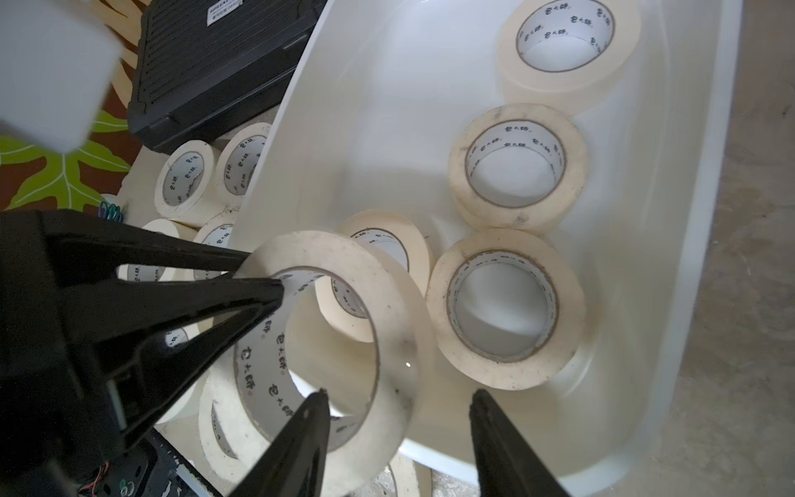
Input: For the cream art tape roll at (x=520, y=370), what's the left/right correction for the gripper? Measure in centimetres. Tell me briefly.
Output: Should be 8.8cm to the right.
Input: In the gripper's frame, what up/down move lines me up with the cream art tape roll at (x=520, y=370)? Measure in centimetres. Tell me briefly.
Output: You'd move 7.4cm down.
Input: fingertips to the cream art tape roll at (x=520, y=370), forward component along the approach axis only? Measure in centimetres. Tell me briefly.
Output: Looks like 8.1cm.
